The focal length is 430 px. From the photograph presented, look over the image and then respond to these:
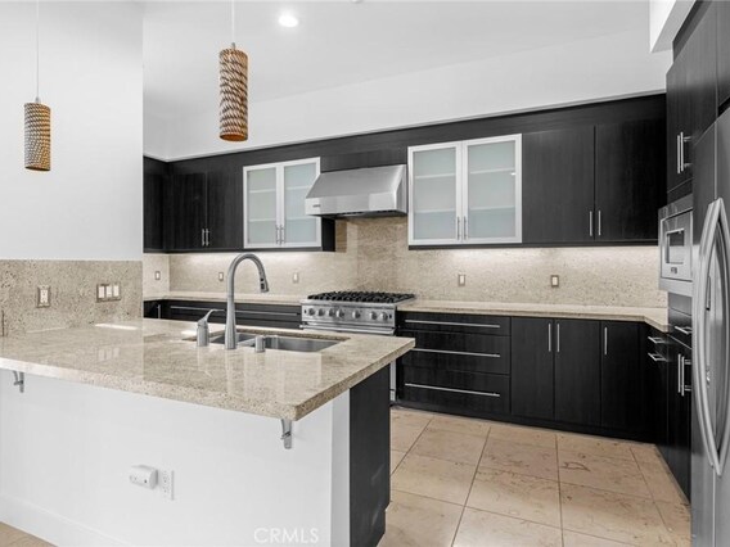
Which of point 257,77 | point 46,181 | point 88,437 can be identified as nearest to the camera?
point 88,437

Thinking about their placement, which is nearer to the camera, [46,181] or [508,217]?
[46,181]

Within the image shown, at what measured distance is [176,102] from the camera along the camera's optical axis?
4.48m

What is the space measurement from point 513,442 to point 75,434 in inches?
105

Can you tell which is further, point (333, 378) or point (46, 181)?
point (46, 181)

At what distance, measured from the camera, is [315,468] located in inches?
57.2

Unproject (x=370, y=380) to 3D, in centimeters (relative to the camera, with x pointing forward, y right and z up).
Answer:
(175, 3, -44)

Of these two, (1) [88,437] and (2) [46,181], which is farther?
(2) [46,181]

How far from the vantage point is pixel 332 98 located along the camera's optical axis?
4.14 meters

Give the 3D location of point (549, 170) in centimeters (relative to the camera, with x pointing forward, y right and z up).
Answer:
(338, 146, 82)

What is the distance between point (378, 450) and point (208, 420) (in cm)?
70

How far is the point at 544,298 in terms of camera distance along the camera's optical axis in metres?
3.72

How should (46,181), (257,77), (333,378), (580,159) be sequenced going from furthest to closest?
(257,77)
(580,159)
(46,181)
(333,378)

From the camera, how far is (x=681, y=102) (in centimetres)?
220

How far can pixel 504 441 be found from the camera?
10.1ft

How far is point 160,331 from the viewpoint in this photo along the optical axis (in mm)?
2169

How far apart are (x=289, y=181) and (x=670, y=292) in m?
3.38

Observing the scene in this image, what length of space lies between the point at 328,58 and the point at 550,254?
8.21ft

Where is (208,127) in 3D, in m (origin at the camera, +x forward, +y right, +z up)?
(4.80, -1.74, 1.63)

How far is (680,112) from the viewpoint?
2.23 meters

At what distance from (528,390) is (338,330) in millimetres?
1658

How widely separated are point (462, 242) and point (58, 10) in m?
3.05

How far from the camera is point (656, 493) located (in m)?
2.34
